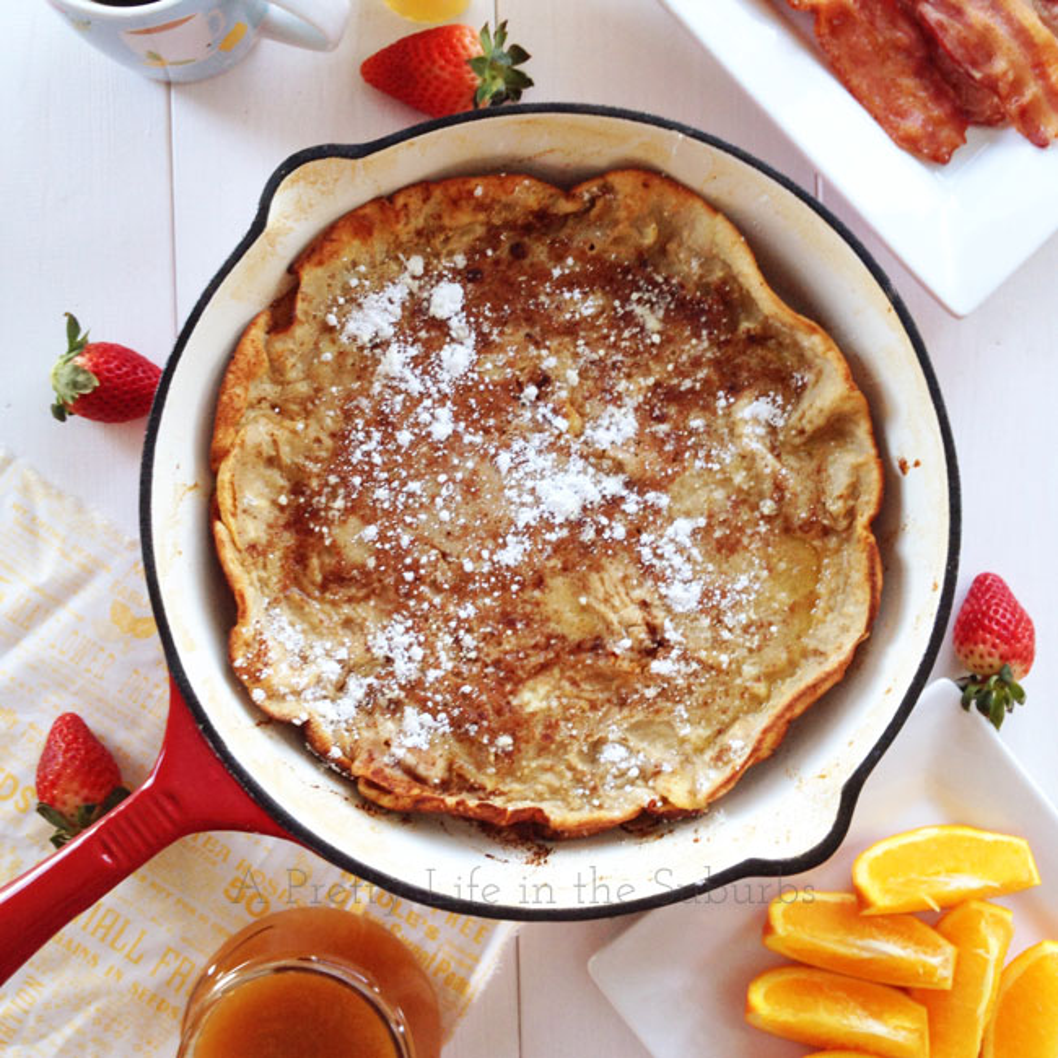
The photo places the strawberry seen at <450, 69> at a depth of 612mm.
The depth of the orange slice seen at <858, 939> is 614mm.
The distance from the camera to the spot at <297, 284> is 593mm.
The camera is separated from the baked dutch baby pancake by 597mm.
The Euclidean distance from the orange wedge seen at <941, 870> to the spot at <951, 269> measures 206mm.
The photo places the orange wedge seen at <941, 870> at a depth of 617mm.
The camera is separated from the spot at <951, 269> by 599mm.
